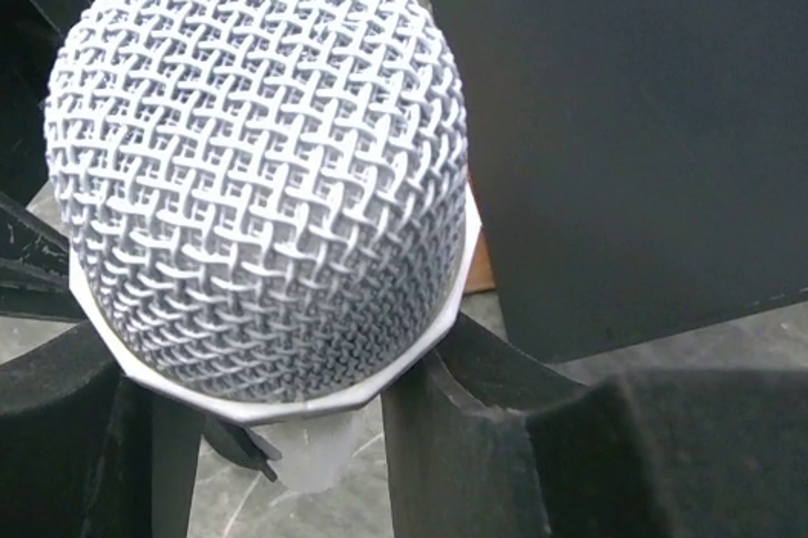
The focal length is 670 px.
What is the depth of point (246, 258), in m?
0.064
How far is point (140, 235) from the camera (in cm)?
6.6
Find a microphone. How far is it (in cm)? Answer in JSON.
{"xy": [259, 150], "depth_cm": 6.5}
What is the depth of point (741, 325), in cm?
50.0
